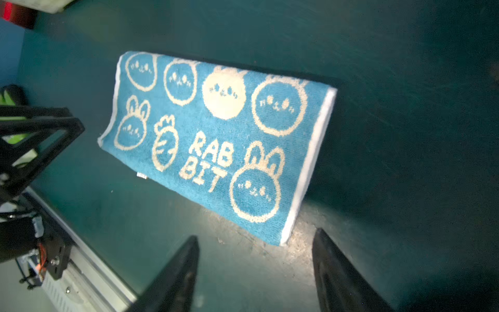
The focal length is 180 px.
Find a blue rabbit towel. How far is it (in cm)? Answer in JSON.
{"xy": [219, 130], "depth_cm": 16.2}
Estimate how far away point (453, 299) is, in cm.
11.9
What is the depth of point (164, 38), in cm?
22.8
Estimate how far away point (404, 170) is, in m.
0.131
